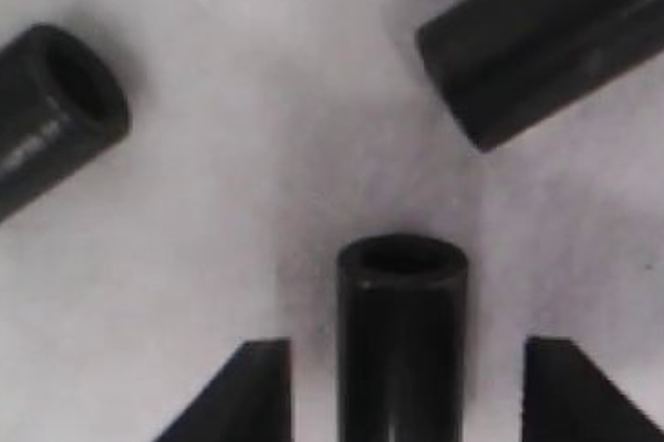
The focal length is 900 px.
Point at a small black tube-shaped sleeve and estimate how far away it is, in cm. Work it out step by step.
Position in the image: (404, 397)
Opposite edges: (339, 373), (464, 373)
Size in the image = 464 - 339 = 125 px
Actual size ≈ 1.7 cm
Depth = focal length * actual size / size in the image = 900 * 1.7 / 125 = 12.2 cm
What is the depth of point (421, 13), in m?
0.12
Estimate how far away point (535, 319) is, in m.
0.13
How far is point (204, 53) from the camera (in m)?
0.12
